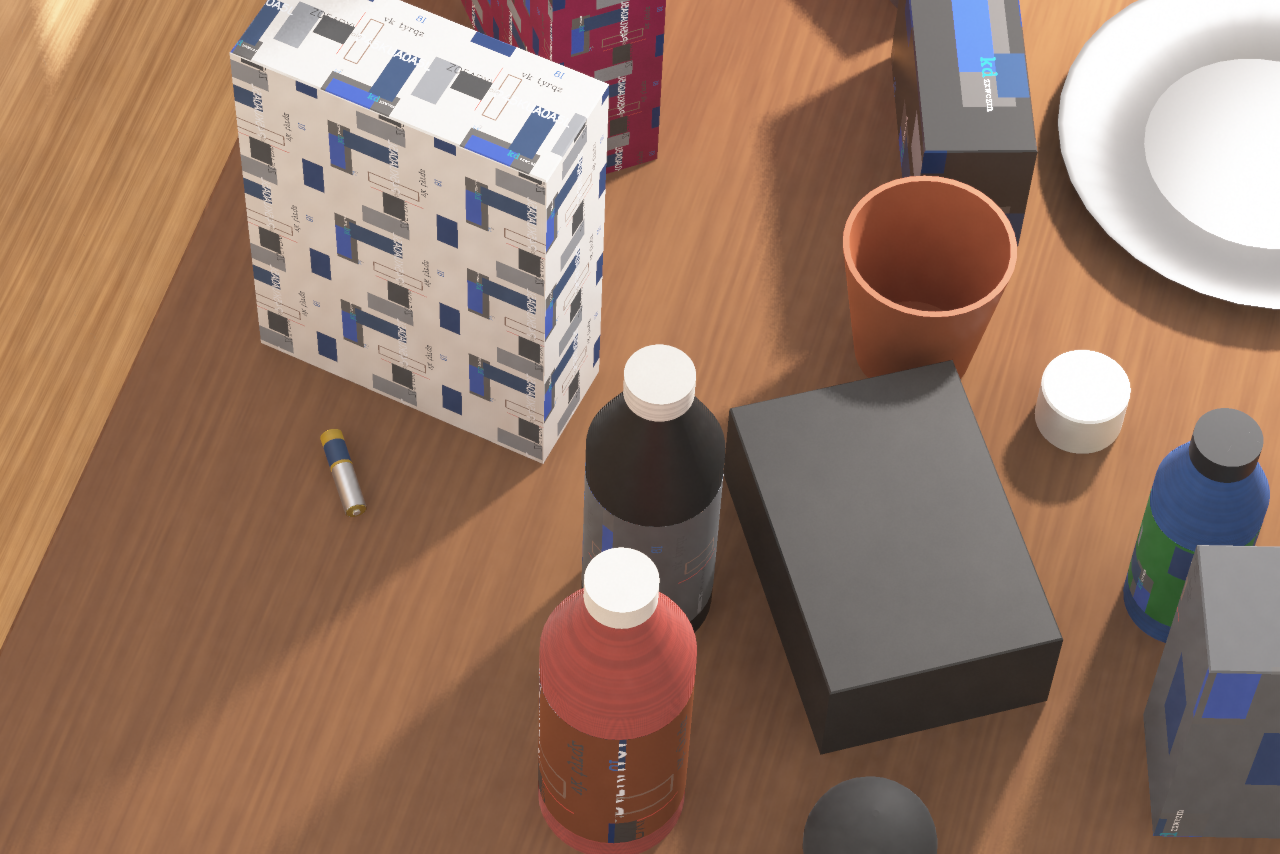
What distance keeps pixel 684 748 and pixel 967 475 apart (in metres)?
0.20

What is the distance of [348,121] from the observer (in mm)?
1479

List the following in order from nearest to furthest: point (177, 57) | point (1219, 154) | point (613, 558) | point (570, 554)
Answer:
point (613, 558) → point (570, 554) → point (1219, 154) → point (177, 57)

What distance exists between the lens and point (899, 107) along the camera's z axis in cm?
173.6

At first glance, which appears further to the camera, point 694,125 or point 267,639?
point 694,125

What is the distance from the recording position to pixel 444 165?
57.93 inches

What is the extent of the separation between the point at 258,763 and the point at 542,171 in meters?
0.30

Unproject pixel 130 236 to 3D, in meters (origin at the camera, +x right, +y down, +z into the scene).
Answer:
(-0.311, -0.116, 2.122)

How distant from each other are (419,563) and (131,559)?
132mm

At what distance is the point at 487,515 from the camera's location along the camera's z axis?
1.61m

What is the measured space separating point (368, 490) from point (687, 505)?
0.20 m

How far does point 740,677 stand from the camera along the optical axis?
1571mm

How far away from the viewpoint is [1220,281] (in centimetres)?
168.2

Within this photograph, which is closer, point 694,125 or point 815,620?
point 815,620

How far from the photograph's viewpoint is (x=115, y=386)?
7.135ft

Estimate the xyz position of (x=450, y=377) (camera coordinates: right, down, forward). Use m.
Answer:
(-0.088, -0.023, 1.606)

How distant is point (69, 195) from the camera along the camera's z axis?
1.99 m
